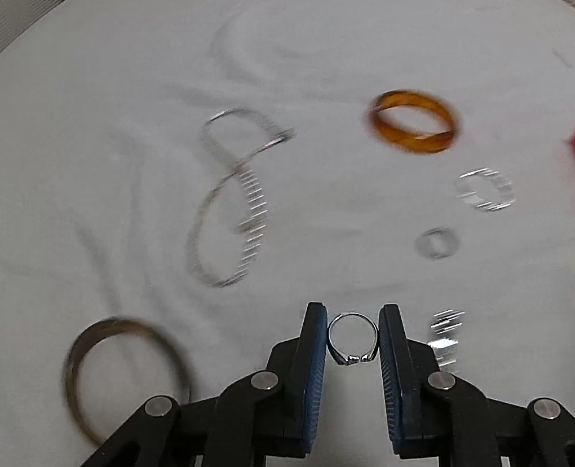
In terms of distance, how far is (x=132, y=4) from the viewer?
46.8 centimetres

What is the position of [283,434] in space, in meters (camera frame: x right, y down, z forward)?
(-0.003, 0.044, 0.067)

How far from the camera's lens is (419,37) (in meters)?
0.36

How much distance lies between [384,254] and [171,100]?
0.730ft

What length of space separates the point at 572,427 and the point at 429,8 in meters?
0.59

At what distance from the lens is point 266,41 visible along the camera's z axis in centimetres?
34.1

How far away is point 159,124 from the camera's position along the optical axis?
0.26 metres

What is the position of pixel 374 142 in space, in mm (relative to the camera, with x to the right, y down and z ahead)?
(62, -67, 243)

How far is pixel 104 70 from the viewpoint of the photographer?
0.33 metres

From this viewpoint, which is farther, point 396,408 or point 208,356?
point 208,356

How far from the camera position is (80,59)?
13.94 inches

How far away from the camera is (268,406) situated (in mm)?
75

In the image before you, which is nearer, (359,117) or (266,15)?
(359,117)

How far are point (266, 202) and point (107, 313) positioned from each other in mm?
116

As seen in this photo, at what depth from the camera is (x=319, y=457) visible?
13.3cm

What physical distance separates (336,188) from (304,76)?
0.458 ft

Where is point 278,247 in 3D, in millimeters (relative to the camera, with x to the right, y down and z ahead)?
(-5, 8, 195)

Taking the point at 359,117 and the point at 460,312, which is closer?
the point at 460,312

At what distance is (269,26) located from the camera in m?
0.37

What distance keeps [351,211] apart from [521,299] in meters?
0.12

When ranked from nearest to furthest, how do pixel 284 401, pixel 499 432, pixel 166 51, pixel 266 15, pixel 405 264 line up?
pixel 499 432 < pixel 284 401 < pixel 405 264 < pixel 166 51 < pixel 266 15

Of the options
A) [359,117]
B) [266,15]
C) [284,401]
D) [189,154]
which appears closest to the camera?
[284,401]

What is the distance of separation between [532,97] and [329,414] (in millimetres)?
379
